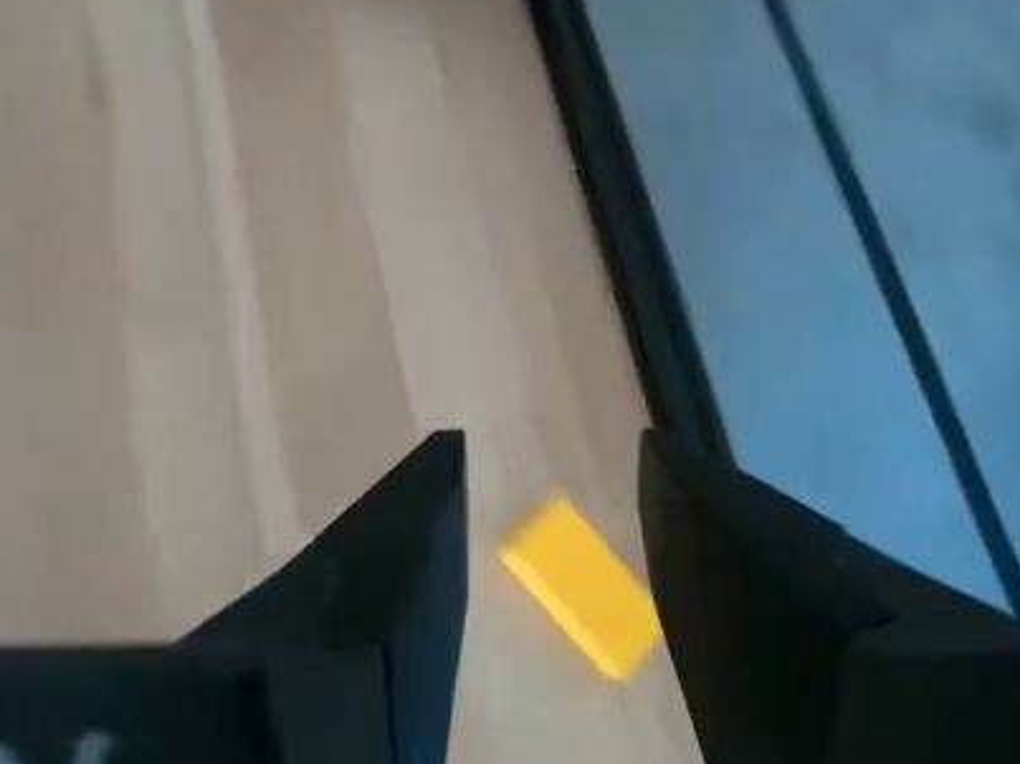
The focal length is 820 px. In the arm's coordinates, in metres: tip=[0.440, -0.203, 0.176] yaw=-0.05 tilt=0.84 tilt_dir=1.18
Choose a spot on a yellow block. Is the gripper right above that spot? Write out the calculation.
Yellow block: pixel (563, 557)
Going straight down, the gripper lands at: (324, 611)
Gap right in the picture ≈ 0.081 m
Gap up in the picture ≈ 0.020 m
Picture right, in the arm's axes = (cos(yaw), sin(yaw)) = (cos(-0.05), sin(-0.05)) = (0.999, -0.050)
Picture up, in the arm's axes = (-sin(yaw), cos(yaw)) = (0.050, 0.999)
Move = gap right * picture right + gap up * picture up = 0.081 * (0.999, -0.050) + 0.020 * (0.050, 0.999) = (0.082, 0.016) m
Goal = tip + move = (0.440, -0.203) + (0.082, 0.016) = (0.522, -0.187) m
Length of the move = sqrt(0.082^2 + 0.016^2) = 0.084 m
Lined up (within 0.02 m)? 0.084 >= 0.02, so no
